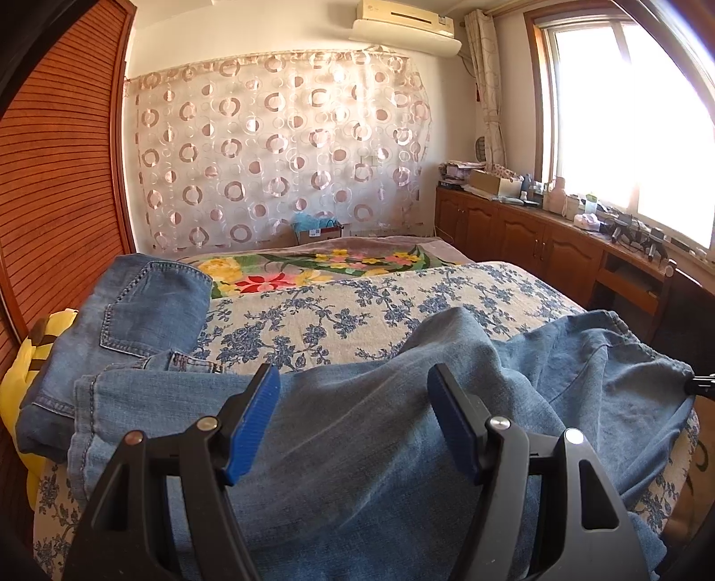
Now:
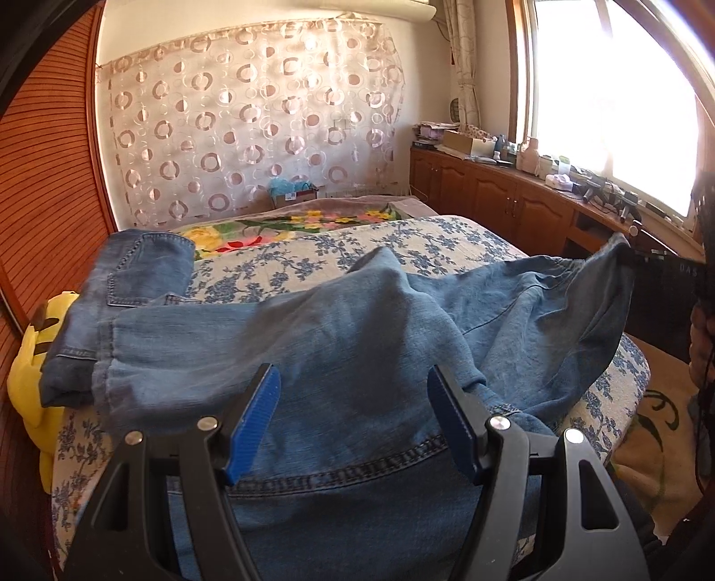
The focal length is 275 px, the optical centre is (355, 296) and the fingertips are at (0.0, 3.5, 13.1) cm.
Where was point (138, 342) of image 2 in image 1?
[127, 419]
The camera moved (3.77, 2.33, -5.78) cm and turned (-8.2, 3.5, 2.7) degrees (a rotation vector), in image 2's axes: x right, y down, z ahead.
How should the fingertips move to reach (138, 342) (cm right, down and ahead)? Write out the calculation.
Same point in image 1: (127, 419)
Lens distortion: too large to triangulate
Depth ≈ 15.8 cm
Right of the camera ≈ -16.4 cm
Down from the camera ≈ 3.5 cm
Offset = (right, down, depth) − fingertips = (-16.4, 3.5, 15.8) − (0.0, 3.5, 13.1) = (-16.4, 0.0, 2.7) cm
Would the fingertips close on that exact spot? no
